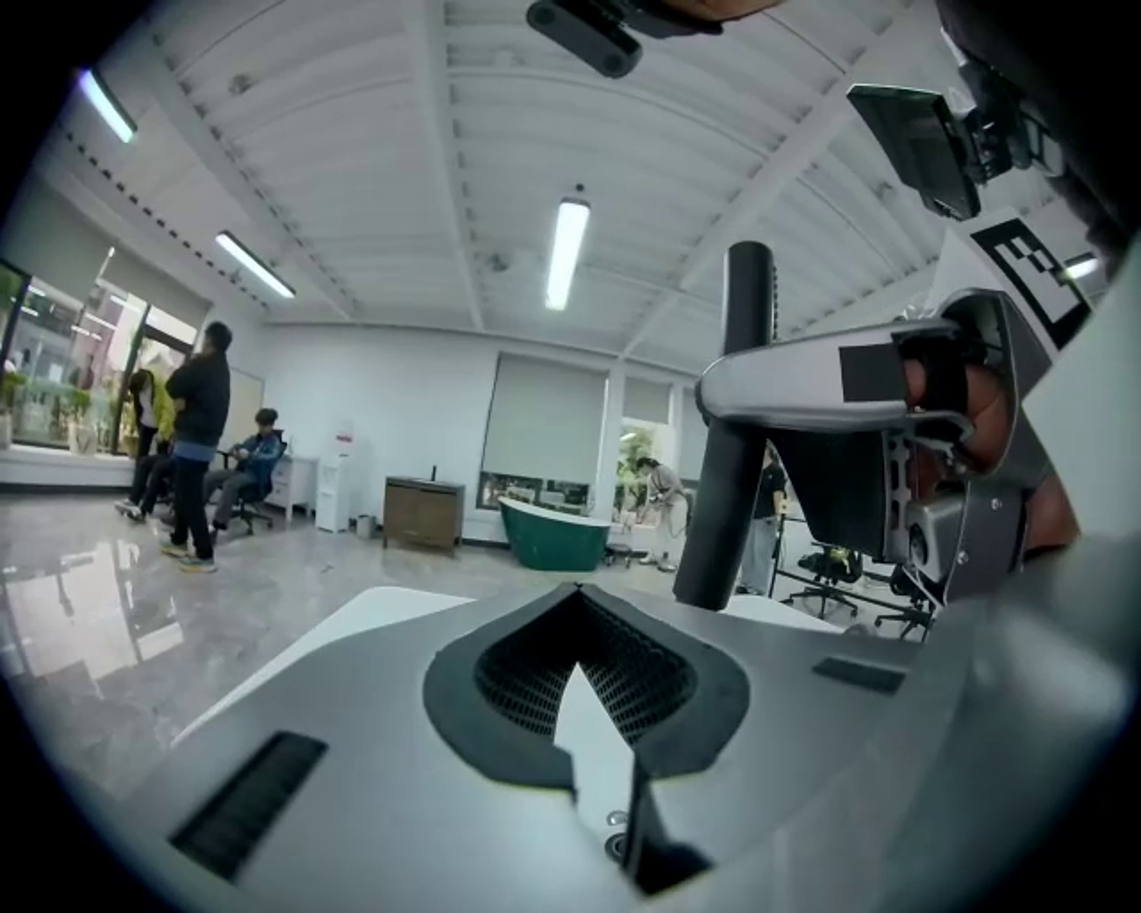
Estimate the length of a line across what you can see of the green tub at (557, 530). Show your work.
Physical size ≈ 105.9 cm
Edge pixels: (505, 529), (604, 553)
Size in the image = √((604 - 505)² + (553 - 529)²) = 102 px
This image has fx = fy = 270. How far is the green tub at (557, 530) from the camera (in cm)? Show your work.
Distance = focal length · physical size / size in the image = 270 · 105.9 / 102 = 280.3 cm
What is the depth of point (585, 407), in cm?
357.5
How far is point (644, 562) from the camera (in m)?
3.125
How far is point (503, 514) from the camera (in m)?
2.674
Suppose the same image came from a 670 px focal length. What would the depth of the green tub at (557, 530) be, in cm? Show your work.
Distance = focal length · physical size / size in the image = 670 · 105.9 / 102 = 695.6 cm
